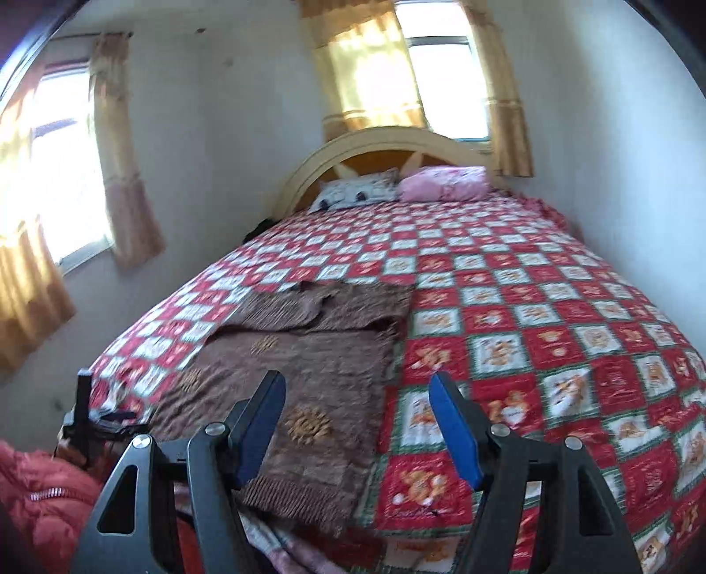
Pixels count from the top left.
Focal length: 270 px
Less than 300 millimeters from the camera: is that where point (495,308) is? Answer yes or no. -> no
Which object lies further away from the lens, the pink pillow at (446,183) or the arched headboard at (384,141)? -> the arched headboard
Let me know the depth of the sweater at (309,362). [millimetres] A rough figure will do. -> 418 millimeters
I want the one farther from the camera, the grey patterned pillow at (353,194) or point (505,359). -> the grey patterned pillow at (353,194)
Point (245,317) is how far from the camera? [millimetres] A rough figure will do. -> 600 millimeters
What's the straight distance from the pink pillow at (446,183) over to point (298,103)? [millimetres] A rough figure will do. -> 1375 millimeters
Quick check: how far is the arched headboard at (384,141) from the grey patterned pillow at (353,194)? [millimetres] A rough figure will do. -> 501 millimeters
